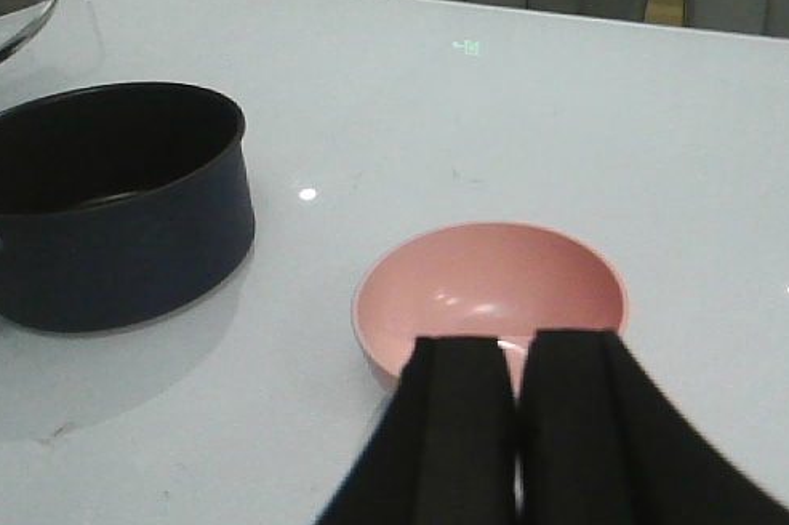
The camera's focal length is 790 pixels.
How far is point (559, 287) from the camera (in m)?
0.428
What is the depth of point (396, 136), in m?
0.656
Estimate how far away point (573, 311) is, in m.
0.423
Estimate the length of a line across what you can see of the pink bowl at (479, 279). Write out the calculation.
True span ≈ 13.4 cm
Opposite edges: (354, 302), (626, 305)
Apparent span = √((626 − 354)² + (305 − 302)²) = 272 px
